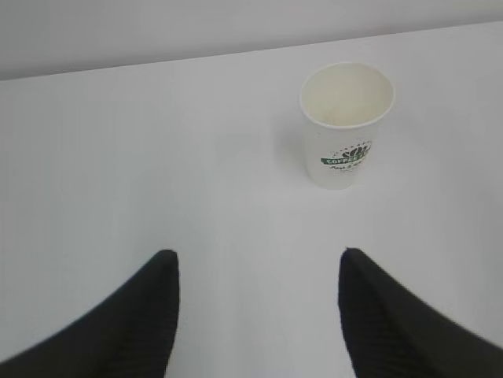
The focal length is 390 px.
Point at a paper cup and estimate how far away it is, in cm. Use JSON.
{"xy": [346, 98], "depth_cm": 39.7}
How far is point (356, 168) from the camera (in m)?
0.396
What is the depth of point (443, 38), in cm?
55.6
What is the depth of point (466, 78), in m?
0.507
